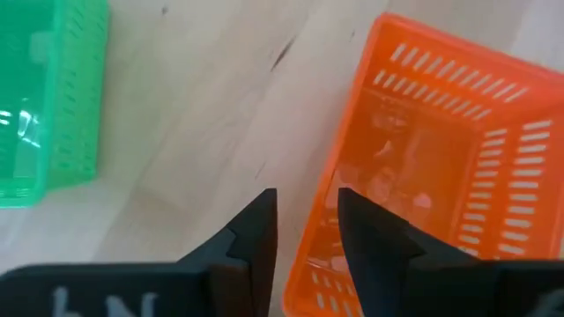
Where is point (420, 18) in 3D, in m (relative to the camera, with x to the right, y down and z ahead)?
(0.104, -0.103, 0.209)

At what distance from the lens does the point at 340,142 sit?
136mm

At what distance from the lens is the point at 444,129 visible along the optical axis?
7.66 inches

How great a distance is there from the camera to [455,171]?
19.1 cm

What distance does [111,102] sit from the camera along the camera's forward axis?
18.6 cm

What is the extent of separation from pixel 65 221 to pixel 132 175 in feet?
0.158

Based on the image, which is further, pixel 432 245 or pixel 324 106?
pixel 324 106

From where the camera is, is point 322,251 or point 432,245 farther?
point 322,251

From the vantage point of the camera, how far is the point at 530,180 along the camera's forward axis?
0.153 metres

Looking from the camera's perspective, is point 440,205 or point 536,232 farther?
point 440,205

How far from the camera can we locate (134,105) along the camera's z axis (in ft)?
0.612

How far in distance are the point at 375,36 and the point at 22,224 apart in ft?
0.765

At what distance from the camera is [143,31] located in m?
0.195

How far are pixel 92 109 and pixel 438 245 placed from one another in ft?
0.615

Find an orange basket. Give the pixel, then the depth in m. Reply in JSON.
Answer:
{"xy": [423, 167], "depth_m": 0.190}

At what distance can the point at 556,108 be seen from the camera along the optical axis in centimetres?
15.2

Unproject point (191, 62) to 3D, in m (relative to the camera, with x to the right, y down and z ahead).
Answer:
(-0.062, -0.065, 0.193)

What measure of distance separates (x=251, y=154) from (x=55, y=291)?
0.154 metres
